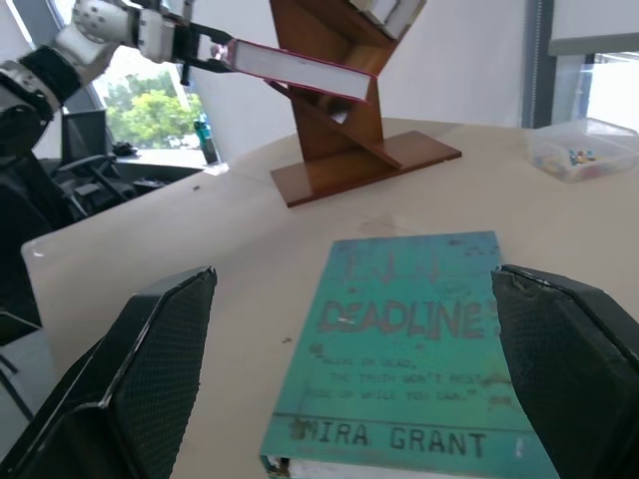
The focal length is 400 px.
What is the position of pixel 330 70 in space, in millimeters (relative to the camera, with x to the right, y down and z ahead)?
(20, -193, 449)

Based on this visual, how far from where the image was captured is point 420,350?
27.2 centimetres

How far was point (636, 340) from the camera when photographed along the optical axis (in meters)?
0.063

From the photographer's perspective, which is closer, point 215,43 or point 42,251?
point 215,43

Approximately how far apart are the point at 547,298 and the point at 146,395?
76 mm

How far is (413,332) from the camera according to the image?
0.947 feet

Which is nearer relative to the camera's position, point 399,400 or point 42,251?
point 399,400

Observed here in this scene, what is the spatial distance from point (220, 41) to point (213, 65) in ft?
0.090

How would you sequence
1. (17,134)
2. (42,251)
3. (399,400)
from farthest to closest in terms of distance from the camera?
(42,251) > (17,134) > (399,400)

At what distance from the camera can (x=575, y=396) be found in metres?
0.068

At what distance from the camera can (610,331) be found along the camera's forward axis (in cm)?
6.5

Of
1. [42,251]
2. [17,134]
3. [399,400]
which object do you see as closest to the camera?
[399,400]

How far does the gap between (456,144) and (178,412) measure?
71.5 centimetres

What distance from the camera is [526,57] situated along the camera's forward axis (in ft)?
2.788

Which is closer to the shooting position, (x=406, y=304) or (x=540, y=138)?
(x=406, y=304)

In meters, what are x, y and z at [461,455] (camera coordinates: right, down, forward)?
(0.077, 0.113, 0.203)

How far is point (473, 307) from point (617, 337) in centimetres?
24.9

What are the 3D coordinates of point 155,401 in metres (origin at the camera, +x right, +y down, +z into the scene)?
(-0.027, 0.028, 0.067)

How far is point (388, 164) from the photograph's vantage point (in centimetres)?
62.7

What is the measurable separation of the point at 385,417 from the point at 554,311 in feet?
0.595

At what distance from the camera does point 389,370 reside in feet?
0.861

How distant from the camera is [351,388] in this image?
0.255m
